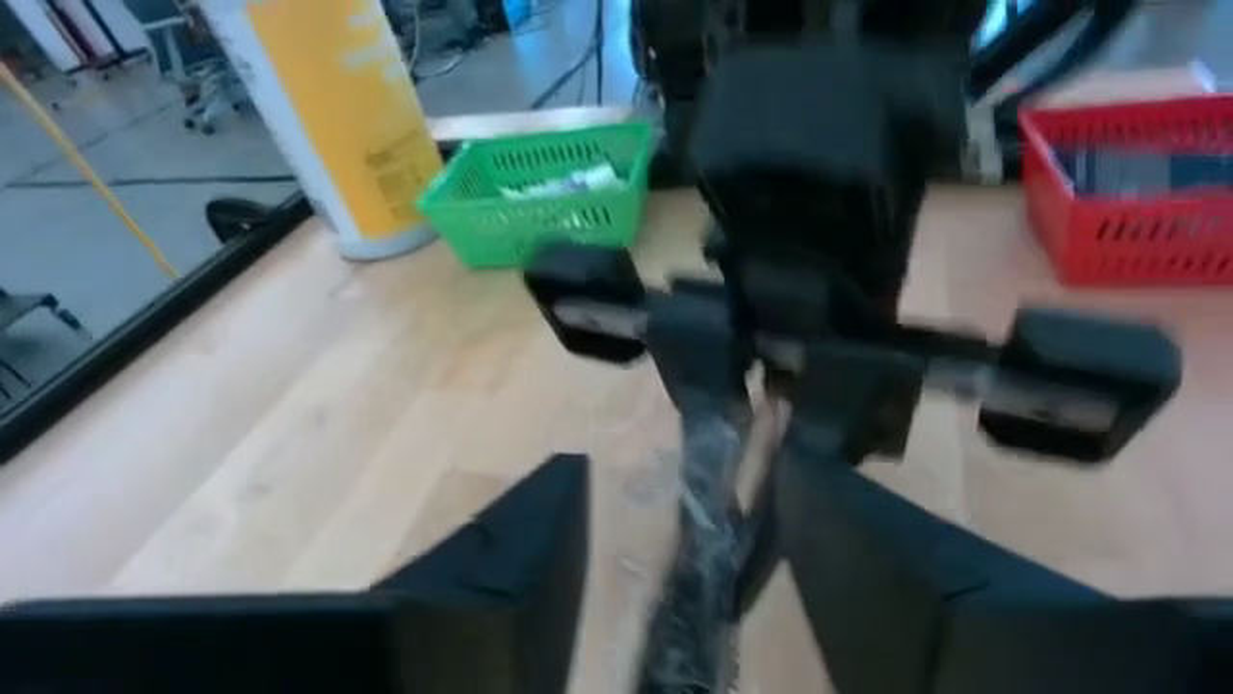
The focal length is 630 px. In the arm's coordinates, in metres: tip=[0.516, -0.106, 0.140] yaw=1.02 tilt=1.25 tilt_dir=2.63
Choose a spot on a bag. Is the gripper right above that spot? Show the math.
Bag: at (704, 504)
Where the gripper would land: below the image
Gap right in the image ≈ 0.004 m
Gap up in the image ≈ 0.021 m
Image right, in the arm's axes = (cos(yaw), sin(yaw)) = (cos(1.02), sin(1.02)) = (0.523, 0.852)
Image up, in the arm's axes = (-sin(yaw), cos(yaw)) = (-0.852, 0.523)
Move = gap right · image right + gap up · image up = 0.004 · (0.523, 0.852) + 0.021 · (-0.852, 0.523) = (-0.016, 0.014) m
Target = tip + move = (0.516, -0.106) + (-0.016, 0.014) = (0.500, -0.092) m
Distance to move = √((-0.016)² + 0.014²) = 0.021 m
Lined up (within 0.02 m)? 0.021 ≥ 0.02, so no
